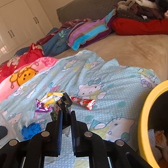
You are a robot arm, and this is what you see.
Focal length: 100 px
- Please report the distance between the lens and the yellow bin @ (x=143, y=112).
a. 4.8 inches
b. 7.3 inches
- b. 7.3 inches
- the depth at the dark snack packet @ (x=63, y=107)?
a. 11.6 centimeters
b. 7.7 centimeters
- a. 11.6 centimeters
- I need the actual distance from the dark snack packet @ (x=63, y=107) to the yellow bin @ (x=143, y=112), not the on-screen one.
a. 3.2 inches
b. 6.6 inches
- b. 6.6 inches
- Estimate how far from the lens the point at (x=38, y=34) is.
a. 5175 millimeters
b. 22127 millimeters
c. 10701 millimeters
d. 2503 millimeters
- d. 2503 millimeters
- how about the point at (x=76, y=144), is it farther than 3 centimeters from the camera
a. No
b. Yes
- b. Yes
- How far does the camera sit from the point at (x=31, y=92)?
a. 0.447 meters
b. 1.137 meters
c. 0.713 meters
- a. 0.447 meters
